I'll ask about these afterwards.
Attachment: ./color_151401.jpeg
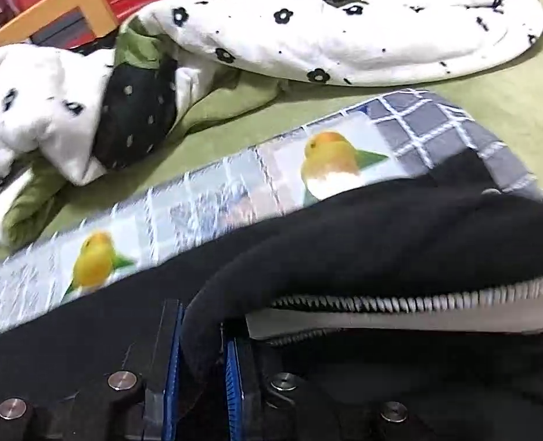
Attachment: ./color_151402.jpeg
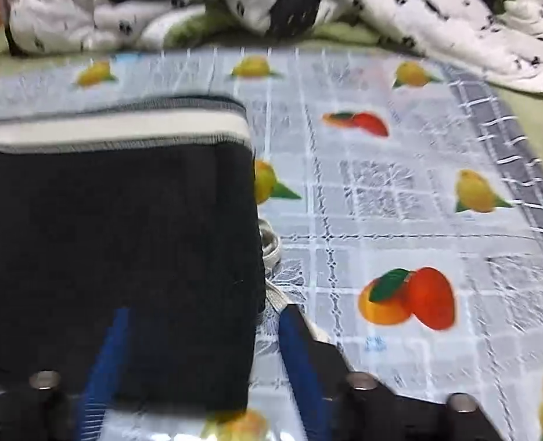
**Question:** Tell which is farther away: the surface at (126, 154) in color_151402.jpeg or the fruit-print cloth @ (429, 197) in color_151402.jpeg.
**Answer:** the fruit-print cloth @ (429, 197) in color_151402.jpeg

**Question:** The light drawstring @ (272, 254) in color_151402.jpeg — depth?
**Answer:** 0.258 meters

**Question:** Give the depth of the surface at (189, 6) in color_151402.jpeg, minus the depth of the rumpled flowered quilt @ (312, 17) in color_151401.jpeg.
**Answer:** 0.138 meters

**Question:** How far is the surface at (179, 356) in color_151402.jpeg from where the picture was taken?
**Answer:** 0.180 meters

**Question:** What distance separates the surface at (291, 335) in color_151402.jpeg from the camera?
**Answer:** 0.104 meters

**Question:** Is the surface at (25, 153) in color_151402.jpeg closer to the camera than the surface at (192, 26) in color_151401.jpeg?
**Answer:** yes

